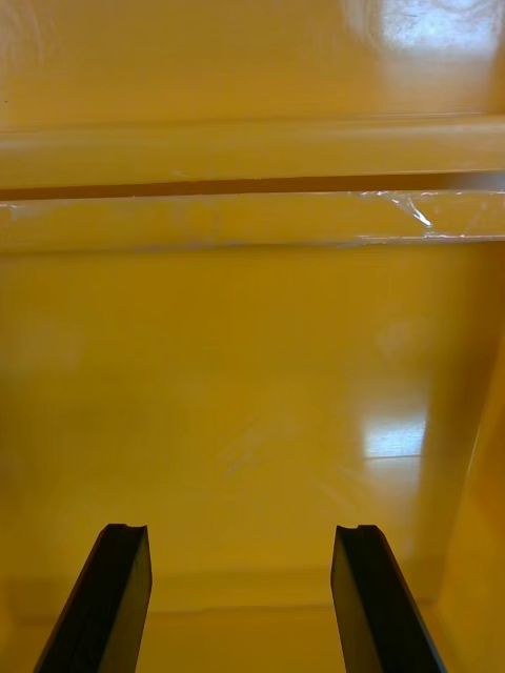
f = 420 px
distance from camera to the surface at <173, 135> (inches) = 4.6
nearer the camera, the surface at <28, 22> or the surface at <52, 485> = surface at <28, 22>
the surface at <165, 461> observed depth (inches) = 9.4
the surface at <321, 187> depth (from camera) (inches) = 4.9
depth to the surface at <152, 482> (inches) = 9.7
